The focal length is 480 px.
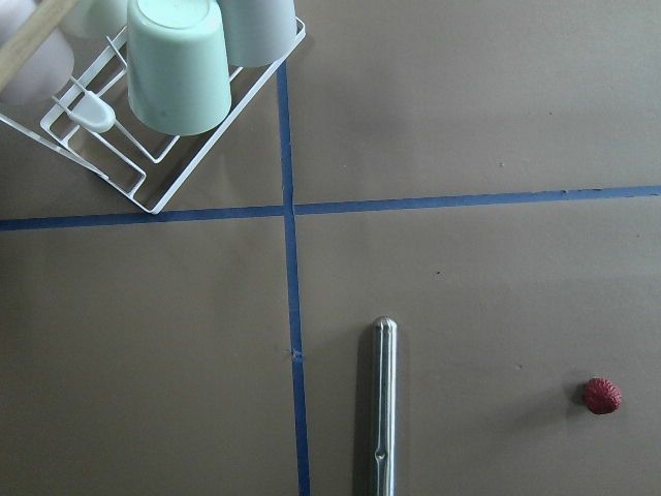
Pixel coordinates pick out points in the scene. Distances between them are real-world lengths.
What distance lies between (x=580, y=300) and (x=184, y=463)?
0.392m

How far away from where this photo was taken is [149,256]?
43.6 centimetres

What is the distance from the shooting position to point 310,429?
0.431m

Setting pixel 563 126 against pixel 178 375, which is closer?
pixel 178 375

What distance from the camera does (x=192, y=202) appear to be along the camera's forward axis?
0.442 m

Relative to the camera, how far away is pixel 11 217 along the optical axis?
17.06 inches

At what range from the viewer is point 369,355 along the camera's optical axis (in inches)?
17.27

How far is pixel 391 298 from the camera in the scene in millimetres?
444

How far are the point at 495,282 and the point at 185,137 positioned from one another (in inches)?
12.52

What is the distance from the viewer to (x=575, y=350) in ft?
1.470

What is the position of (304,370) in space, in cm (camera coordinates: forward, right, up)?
(43.5, -2.4, -10.8)

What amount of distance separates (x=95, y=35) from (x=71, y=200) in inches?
5.73

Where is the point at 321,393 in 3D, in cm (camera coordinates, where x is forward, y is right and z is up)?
(43.4, -0.8, -12.9)

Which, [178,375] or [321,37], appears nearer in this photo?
[178,375]

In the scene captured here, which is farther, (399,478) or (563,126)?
(563,126)

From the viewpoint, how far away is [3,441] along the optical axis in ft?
1.372

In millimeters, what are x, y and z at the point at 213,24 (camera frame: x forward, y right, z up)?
(302, -74, 143)

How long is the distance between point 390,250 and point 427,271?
0.039m

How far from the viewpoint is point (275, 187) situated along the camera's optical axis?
1.465ft

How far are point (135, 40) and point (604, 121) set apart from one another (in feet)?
1.385

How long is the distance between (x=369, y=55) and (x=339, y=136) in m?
0.085
